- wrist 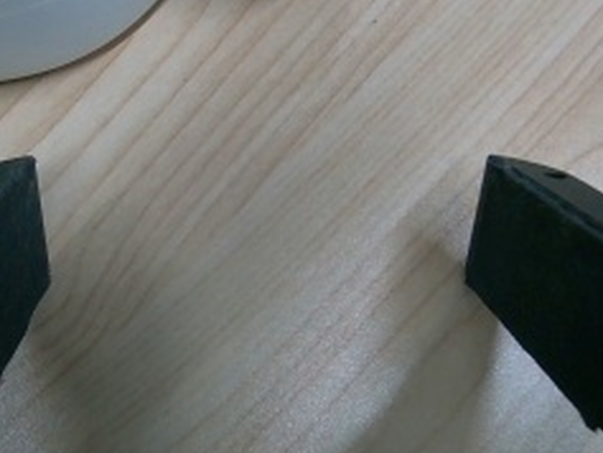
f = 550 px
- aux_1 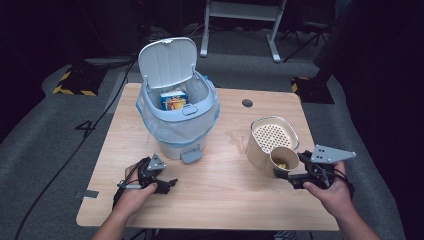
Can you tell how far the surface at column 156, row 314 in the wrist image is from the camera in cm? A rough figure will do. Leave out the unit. 10
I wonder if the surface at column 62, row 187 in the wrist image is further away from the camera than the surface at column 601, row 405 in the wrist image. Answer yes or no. Yes.
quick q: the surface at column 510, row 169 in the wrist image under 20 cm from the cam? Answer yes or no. Yes.
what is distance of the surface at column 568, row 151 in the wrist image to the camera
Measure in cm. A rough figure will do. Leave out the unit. 12
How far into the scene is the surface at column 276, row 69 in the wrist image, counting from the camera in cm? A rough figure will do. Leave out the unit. 12
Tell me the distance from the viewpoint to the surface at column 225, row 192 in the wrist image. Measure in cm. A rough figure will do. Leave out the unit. 11
